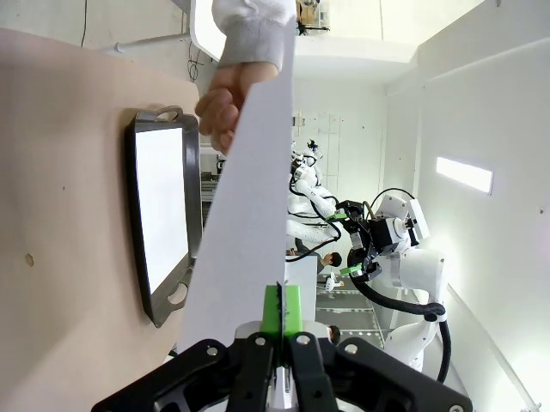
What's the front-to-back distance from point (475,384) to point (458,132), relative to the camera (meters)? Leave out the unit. 0.671
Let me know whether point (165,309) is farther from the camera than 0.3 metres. yes
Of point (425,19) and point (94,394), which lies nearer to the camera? point (94,394)
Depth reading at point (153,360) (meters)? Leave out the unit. 0.548
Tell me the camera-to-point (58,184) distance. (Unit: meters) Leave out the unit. 0.302
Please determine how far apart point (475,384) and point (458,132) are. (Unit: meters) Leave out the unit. 2.335
